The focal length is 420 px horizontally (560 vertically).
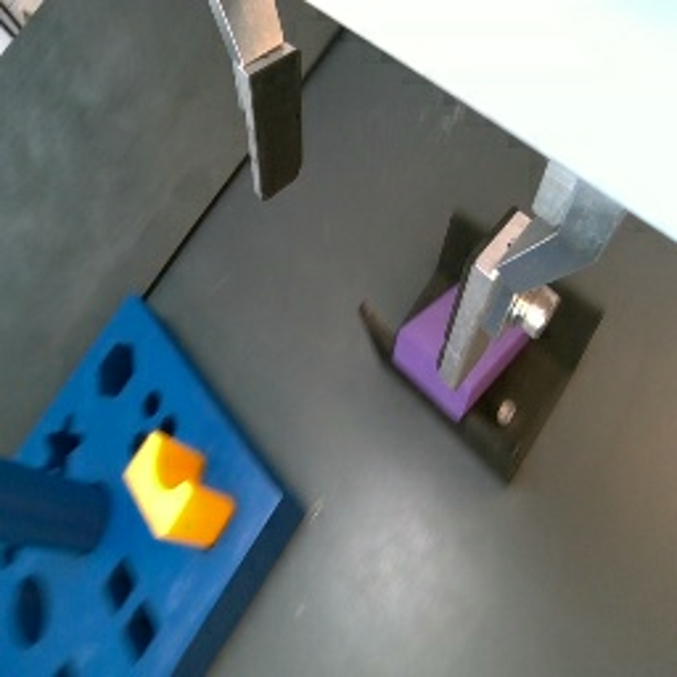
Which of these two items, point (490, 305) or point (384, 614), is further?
point (384, 614)

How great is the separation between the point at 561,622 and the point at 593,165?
0.867ft

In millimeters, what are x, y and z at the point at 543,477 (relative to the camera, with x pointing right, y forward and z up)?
(147, 283, -70)

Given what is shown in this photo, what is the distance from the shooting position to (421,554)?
0.293 metres

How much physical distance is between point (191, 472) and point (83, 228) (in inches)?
10.12

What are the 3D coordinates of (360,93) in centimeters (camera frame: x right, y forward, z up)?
(3.4, 45.4, 20.4)

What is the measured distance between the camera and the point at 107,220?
0.434 metres

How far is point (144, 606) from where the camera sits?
0.297 meters

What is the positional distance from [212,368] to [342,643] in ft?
0.711

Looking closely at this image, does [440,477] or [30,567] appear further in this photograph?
[30,567]

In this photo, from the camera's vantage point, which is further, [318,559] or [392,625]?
[318,559]

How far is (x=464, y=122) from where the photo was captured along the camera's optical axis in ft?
1.307

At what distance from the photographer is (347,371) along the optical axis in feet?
1.167

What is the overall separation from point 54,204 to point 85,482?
0.227 metres

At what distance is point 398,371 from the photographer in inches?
12.59

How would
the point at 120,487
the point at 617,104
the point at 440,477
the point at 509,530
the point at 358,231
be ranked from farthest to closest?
the point at 358,231 → the point at 120,487 → the point at 440,477 → the point at 509,530 → the point at 617,104

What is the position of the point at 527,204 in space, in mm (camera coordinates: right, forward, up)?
(168, 350, 87)

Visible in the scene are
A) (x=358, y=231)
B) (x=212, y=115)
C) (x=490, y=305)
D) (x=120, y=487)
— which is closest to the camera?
(x=490, y=305)

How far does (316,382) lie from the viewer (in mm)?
362

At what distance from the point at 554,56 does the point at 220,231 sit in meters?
0.426

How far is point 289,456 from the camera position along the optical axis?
348mm

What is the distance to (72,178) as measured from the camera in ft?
1.376

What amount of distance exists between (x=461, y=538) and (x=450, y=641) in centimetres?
5.0
